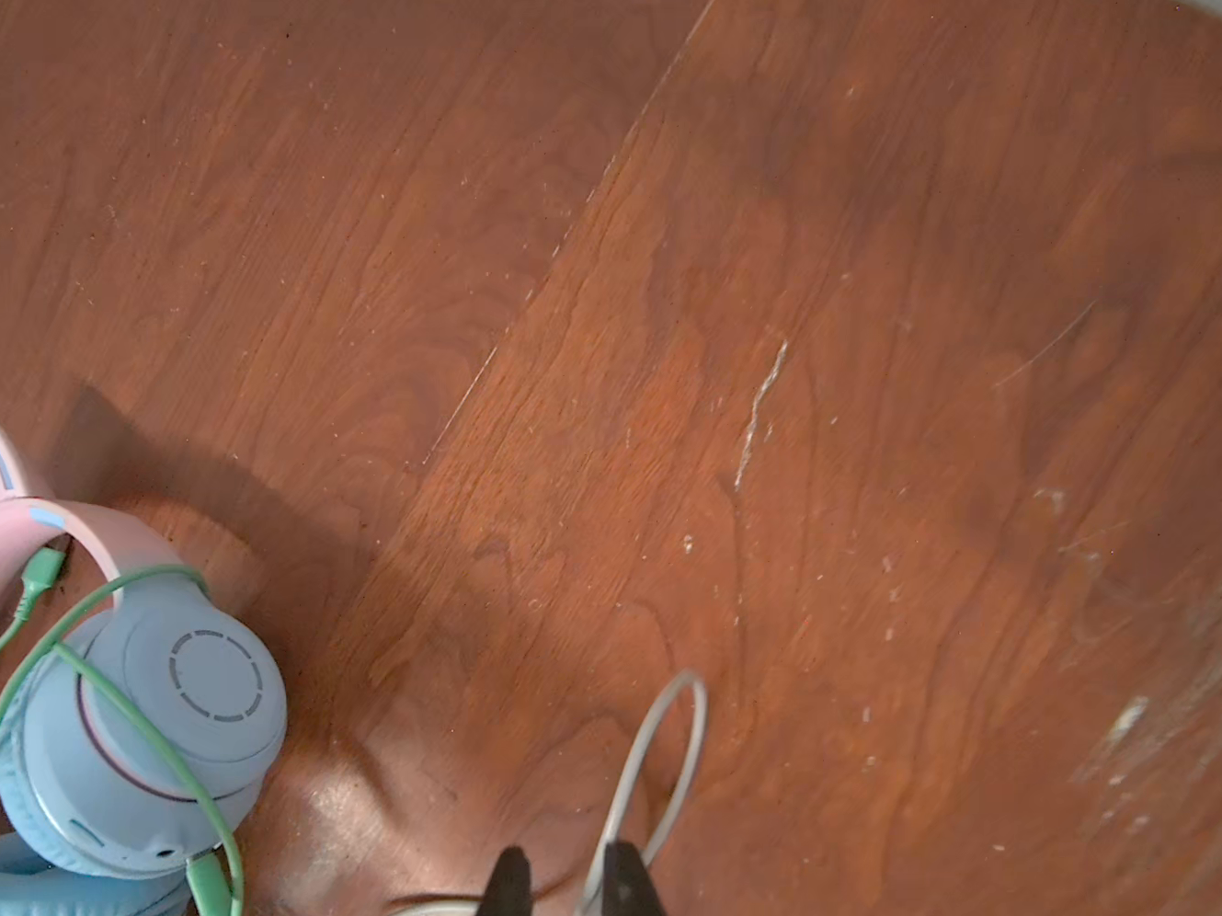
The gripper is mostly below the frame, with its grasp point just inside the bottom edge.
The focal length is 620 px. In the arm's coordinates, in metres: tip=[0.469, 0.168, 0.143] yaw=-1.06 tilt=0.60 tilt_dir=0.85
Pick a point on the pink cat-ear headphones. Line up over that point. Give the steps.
Pink cat-ear headphones: pixel (133, 734)
Where the gripper would land: (641, 712)
Gap right in the picture ≈ -0.143 m
Gap up in the picture ≈ 0.002 m
Picture right, in the arm's axes = (cos(yaw), sin(yaw)) = (cos(-1.06), sin(-1.06)) = (0.489, -0.872)
Picture up, in the arm's axes = (-sin(yaw), cos(yaw)) = (0.872, 0.489)
Move = gap right · picture right + gap up · picture up = -0.143 · (0.489, -0.872) + 0.002 · (0.872, 0.489) = (-0.068, 0.126) m
New position = tip + move = (0.469, 0.168) + (-0.068, 0.126) = (0.401, 0.294) m
Distance to move = √((-0.068)² + 0.126²) = 0.143 m
Already lined up (within 0.02 m)? 0.143 ≥ 0.02, so no
